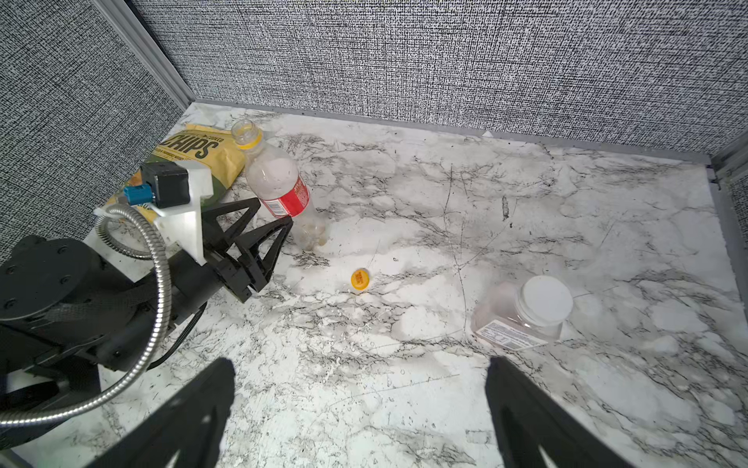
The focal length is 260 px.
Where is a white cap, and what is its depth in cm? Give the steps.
Position in the image: (544, 301)
Opposite edges: (533, 324), (556, 279)
Size in the image = sqrt((556 - 533)**2 + (324 - 279)**2) = 51 px
Real size ~ 4.3 cm
Depth = focal length * real size / size in the image = 260 * 4.3 / 51 = 21.9 cm
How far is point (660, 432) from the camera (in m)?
0.30
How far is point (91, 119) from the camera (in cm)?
59.1
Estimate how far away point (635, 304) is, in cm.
35.5
